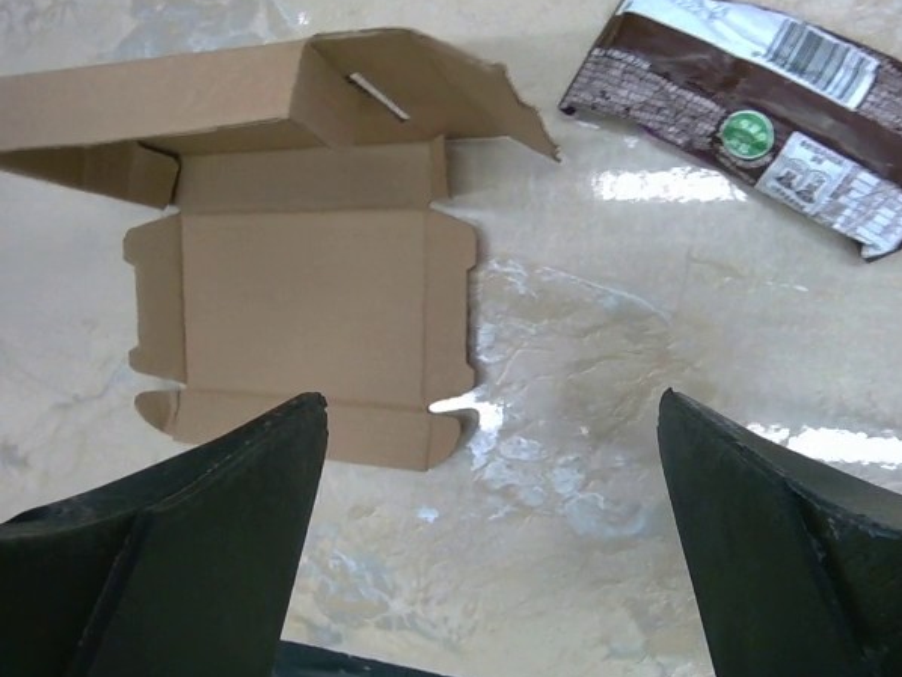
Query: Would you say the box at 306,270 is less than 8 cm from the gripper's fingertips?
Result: no
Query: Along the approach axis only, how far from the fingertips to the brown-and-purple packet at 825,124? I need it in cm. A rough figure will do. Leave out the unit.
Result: 8
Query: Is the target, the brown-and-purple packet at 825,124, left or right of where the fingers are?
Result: right
